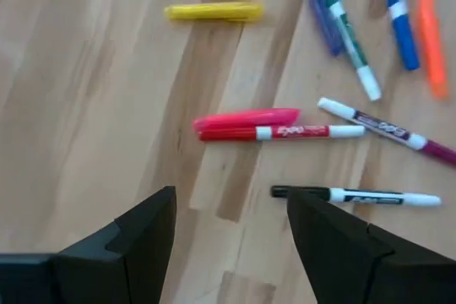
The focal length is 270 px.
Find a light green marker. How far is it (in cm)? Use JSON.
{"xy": [368, 80], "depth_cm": 23.0}
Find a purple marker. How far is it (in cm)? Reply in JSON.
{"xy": [322, 13], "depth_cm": 23.6}
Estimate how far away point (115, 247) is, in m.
0.060
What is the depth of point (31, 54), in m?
0.240
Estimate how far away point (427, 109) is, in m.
0.233
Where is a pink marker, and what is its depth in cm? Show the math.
Location: (282, 116)
Opposite edges: (193, 121), (298, 115)
Apparent size = √((298 − 193)² + (121 − 115)²) = 105 px
Physical size ≈ 8.7 cm
Distance = focal length × physical size / apparent size = 270 × 8.7 / 105 = 22.4 cm
